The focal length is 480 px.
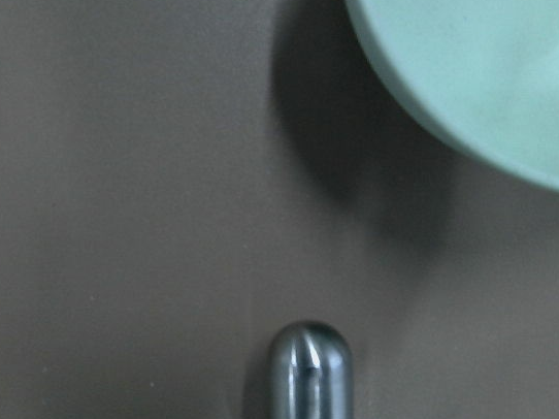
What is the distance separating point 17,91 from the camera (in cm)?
14.9

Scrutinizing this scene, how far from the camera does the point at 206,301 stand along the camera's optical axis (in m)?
0.160

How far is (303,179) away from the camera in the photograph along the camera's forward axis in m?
0.160

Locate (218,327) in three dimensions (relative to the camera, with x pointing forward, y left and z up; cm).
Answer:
(16.2, 2.1, -4.0)

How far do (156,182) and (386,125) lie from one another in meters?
0.079

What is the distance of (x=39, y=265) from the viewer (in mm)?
154

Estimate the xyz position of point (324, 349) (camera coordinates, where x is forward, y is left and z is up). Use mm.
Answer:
(148, -14, -44)

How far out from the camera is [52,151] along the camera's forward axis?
0.498ft

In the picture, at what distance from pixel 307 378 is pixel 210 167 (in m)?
0.073

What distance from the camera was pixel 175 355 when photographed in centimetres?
16.1

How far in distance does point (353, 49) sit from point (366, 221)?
0.057 meters

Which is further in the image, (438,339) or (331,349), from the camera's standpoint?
(438,339)

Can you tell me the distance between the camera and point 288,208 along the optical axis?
0.161 meters

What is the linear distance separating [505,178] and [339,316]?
75 millimetres

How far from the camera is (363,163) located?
162 mm

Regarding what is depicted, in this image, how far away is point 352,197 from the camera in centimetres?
16.2

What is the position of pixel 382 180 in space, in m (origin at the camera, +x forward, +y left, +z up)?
(0.163, -0.035, 0.010)

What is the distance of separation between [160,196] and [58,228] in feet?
0.114

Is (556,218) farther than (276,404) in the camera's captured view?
Yes
